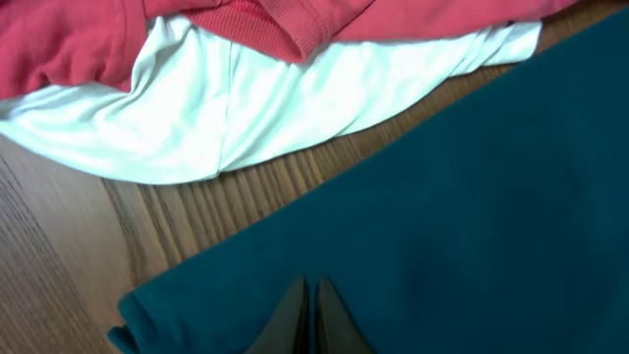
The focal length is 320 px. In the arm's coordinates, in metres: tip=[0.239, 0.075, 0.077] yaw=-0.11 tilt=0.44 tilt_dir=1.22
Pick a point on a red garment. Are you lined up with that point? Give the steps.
Red garment: at (71, 39)
Spot straight below the gripper: (295, 232)
Gap right in the image ≈ -0.110 m
Gap up in the image ≈ 0.097 m
Image right, in the arm's axes = (cos(yaw), sin(yaw)) = (cos(-0.11), sin(-0.11)) = (0.994, -0.110)
Image up, in the arm's axes = (-sin(yaw), cos(yaw)) = (0.110, 0.994)
Move = gap right * image right + gap up * image up = -0.110 * (0.994, -0.110) + 0.097 * (0.110, 0.994) = (-0.099, 0.109) m
Goal = tip + move = (0.239, 0.075) + (-0.099, 0.109) = (0.140, 0.184) m
Distance to move = sqrt((-0.099)^2 + 0.109^2) = 0.147 m
Lined up (within 0.02 m)? 0.147 >= 0.02, so no
